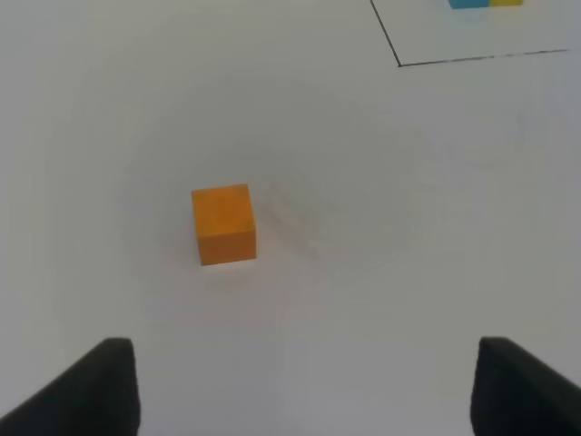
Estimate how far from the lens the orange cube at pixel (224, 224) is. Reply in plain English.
Somewhere near 14.2 inches.
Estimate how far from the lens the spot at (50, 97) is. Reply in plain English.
Somewhere near 18.5 inches.
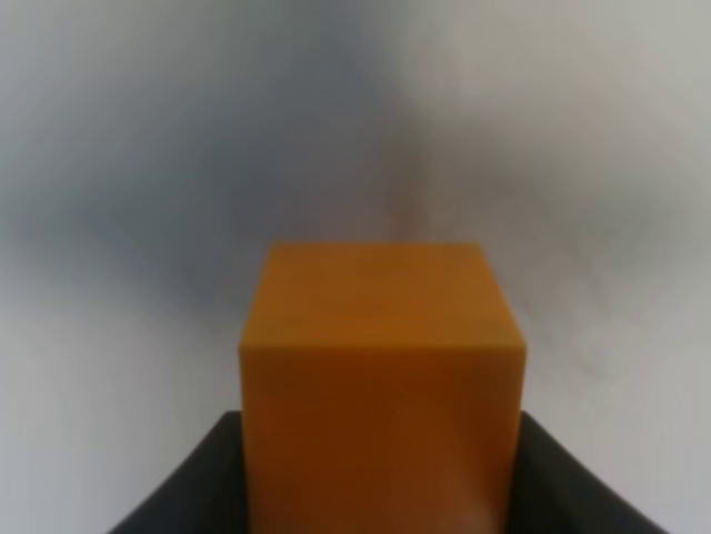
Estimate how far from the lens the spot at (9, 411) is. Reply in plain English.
Somewhere near 6.8 inches.
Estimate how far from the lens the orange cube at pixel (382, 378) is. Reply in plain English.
Somewhere near 3.8 inches.
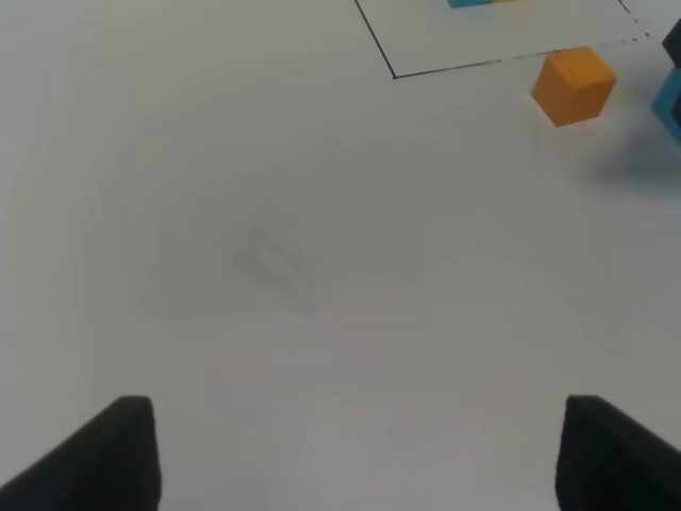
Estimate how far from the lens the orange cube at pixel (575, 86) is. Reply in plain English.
Somewhere near 18.5 inches.
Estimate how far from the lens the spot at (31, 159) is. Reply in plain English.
Somewhere near 17.7 inches.
